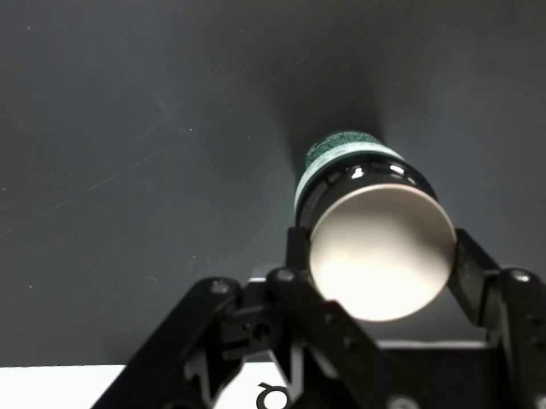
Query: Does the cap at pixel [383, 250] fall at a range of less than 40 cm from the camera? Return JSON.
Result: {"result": true}
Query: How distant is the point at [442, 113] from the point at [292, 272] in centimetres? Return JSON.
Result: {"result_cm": 19.2}
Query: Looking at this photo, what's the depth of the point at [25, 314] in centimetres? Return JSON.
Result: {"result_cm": 33.9}
